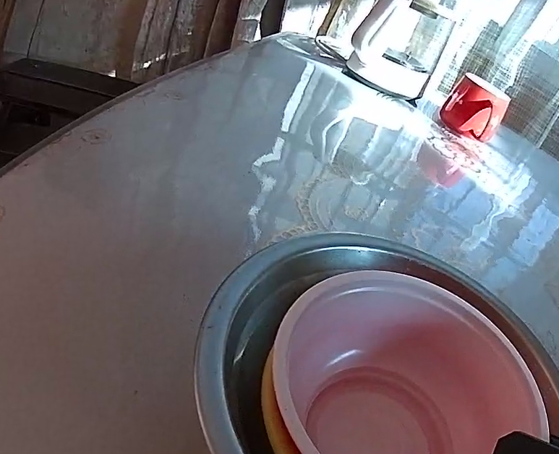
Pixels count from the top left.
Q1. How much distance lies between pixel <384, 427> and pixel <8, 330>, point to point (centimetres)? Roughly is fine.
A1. 19 cm

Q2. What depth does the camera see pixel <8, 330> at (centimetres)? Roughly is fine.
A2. 18 cm

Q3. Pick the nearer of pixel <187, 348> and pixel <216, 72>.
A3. pixel <187, 348>

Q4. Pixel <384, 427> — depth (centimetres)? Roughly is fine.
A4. 18 cm

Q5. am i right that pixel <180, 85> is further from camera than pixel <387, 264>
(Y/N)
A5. Y

